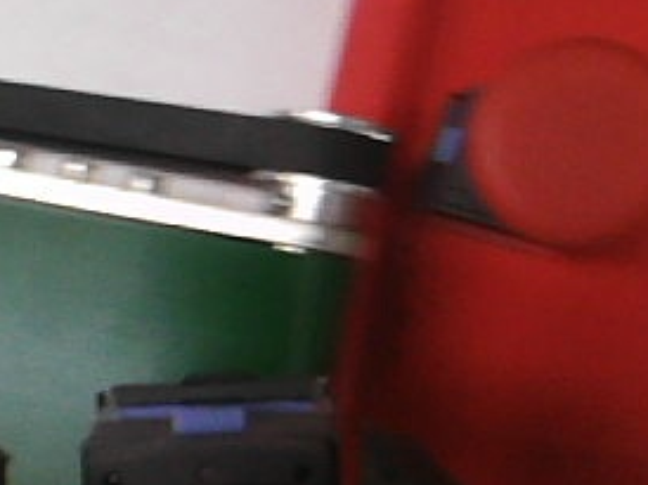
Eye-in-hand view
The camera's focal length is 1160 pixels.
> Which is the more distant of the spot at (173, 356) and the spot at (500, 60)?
spot at (500, 60)
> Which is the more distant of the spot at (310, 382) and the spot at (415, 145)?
spot at (415, 145)
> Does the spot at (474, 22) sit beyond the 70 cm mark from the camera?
Nope
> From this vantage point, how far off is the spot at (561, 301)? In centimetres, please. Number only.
29.1
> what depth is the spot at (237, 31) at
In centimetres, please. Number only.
29.2
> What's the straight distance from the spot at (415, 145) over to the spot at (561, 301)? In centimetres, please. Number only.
5.1
